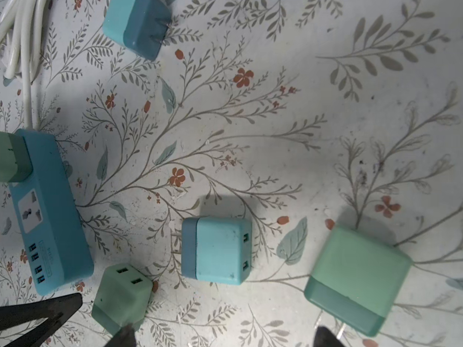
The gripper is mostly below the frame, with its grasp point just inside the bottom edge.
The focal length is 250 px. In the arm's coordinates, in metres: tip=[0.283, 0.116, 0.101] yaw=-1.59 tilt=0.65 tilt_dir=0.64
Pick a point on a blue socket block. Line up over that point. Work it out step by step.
Blue socket block: at (216, 239)
Spot straight below the gripper: (277, 277)
Offset right in the image ≈ -0.035 m
Offset up in the image ≈ 0.026 m
Image right, in the arm's axes = (cos(yaw), sin(yaw)) = (cos(-1.59), sin(-1.59)) = (-0.019, -1.000)
Image up, in the arm's axes = (-sin(yaw), cos(yaw)) = (1.000, -0.019)
Move = offset right × image right + offset up × image up = -0.035 × (-0.019, -1.000) + 0.026 × (1.000, -0.019) = (0.027, 0.035) m
New position = tip + move = (0.283, 0.116) + (0.027, 0.035) = (0.310, 0.151) m
Distance to move = √(0.027² + 0.035²) = 0.044 m
Lined up already (within 0.02 m)? 0.044 ≥ 0.02, so no
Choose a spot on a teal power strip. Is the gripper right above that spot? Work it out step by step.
Teal power strip: at (43, 201)
Spot straight below the gripper: (277, 277)
Offset right in the image ≈ -0.220 m
Offset up in the image ≈ 0.054 m
Image right, in the arm's axes = (cos(yaw), sin(yaw)) = (cos(-1.59), sin(-1.59)) = (-0.019, -1.000)
Image up, in the arm's axes = (-sin(yaw), cos(yaw)) = (1.000, -0.019)
Move = offset right × image right + offset up × image up = -0.220 × (-0.019, -1.000) + 0.054 × (1.000, -0.019) = (0.058, 0.219) m
New position = tip + move = (0.283, 0.116) + (0.058, 0.219) = (0.341, 0.335) m
Distance to move = √(0.058² + 0.219²) = 0.227 m
Lined up (within 0.02 m)? 0.227 ≥ 0.02, so no
